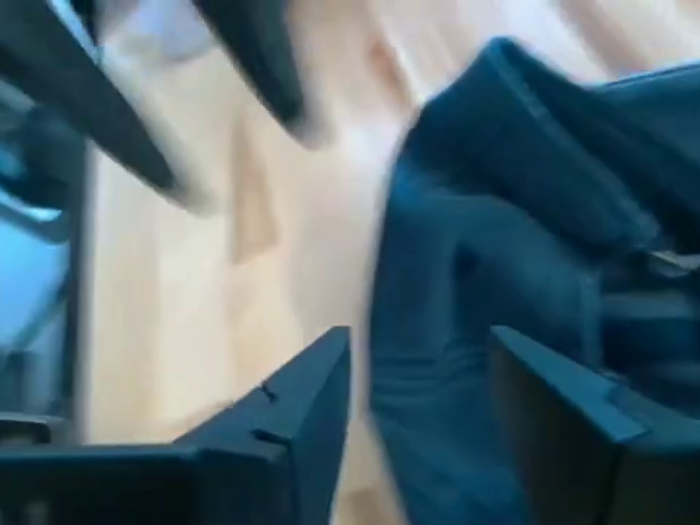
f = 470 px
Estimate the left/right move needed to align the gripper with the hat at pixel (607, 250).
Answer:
right 6.5 cm
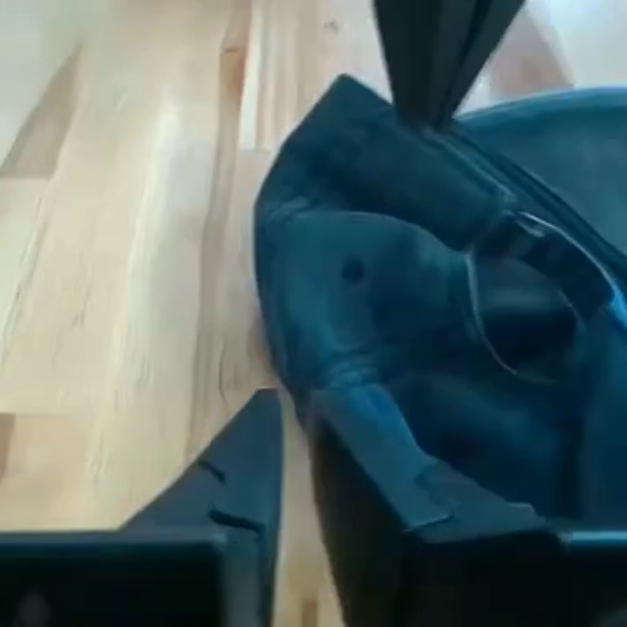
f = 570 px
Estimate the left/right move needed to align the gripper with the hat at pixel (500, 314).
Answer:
right 7.9 cm
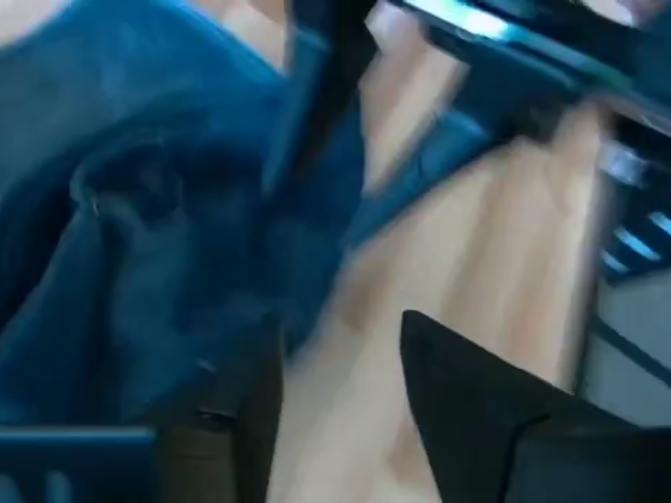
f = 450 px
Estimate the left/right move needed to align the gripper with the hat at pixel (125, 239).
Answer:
left 9.5 cm
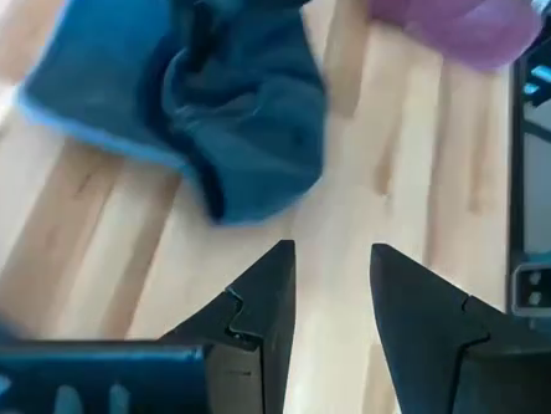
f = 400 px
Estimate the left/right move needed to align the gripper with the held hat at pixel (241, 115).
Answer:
left 6.0 cm
